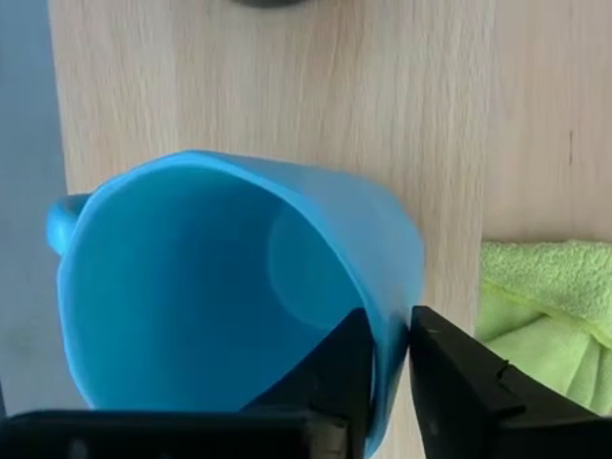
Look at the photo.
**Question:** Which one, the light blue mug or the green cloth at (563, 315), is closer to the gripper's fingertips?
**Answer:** The light blue mug

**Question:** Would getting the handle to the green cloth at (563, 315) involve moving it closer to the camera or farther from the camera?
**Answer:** Farther

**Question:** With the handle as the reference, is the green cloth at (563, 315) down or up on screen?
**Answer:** Down

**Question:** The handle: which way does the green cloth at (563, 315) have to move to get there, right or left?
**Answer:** Left

